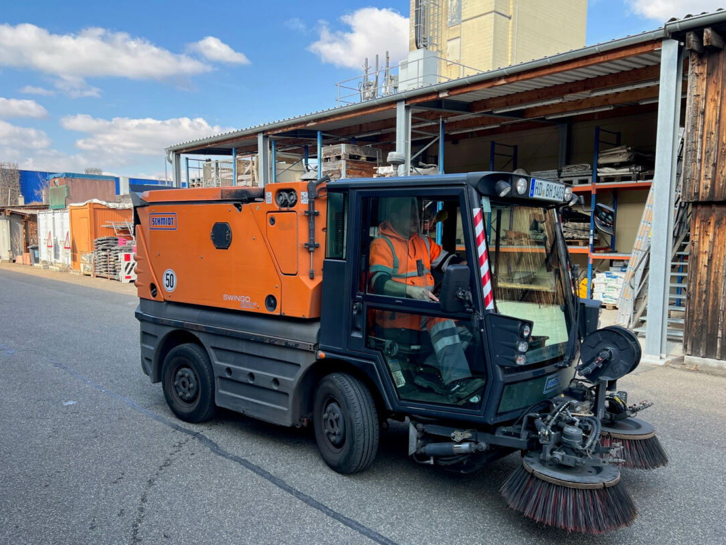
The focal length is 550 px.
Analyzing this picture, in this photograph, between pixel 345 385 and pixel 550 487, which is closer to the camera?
pixel 550 487

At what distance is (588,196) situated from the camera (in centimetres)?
1441

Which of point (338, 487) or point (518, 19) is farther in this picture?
point (518, 19)

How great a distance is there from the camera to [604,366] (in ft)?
12.7

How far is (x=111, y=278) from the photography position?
2211 cm

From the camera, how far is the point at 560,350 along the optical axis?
4004 mm

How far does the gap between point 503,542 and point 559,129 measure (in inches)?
544

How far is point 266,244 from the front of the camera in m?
4.69

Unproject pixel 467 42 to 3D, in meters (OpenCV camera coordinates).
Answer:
(6.06, -13.30, 31.73)

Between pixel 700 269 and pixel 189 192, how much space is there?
7.42m

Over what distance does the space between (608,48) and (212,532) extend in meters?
9.21

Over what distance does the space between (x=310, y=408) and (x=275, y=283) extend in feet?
3.58

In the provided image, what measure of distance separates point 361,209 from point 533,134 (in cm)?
1357

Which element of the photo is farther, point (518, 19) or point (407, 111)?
point (518, 19)

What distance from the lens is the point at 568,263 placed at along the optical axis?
4334 millimetres

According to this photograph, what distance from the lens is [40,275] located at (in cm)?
2350

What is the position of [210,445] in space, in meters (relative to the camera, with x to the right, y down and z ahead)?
(-1.38, 1.56, 5.00)

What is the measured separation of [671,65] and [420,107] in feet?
19.2

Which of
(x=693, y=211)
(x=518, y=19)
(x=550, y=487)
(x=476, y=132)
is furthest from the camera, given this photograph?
(x=518, y=19)

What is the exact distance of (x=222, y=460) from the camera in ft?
15.3

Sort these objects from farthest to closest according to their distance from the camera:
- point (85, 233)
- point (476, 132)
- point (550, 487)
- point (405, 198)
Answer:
point (85, 233) → point (476, 132) → point (405, 198) → point (550, 487)

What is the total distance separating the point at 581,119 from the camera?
1481 centimetres

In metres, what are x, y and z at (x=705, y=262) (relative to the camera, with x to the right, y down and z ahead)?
(5.15, -0.15, 8.21)
